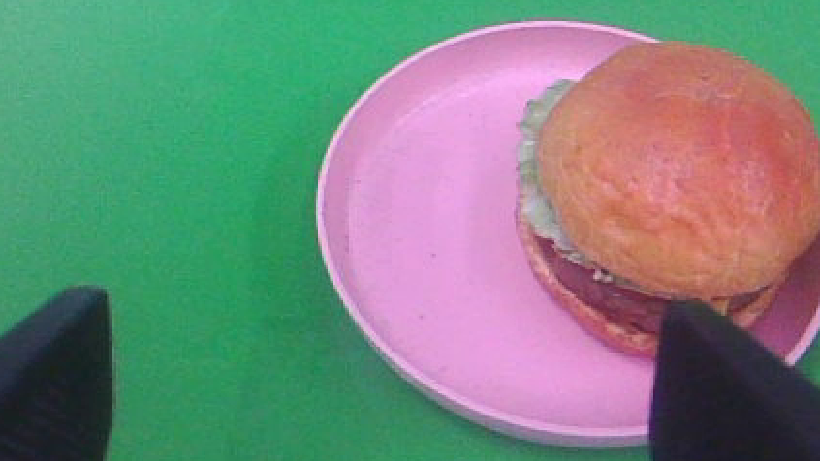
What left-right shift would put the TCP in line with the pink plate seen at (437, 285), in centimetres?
2.3 centimetres to the right
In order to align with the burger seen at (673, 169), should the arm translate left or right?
right
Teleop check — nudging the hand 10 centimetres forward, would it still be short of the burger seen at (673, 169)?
yep
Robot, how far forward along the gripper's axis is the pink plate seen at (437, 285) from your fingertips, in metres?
0.240 metres
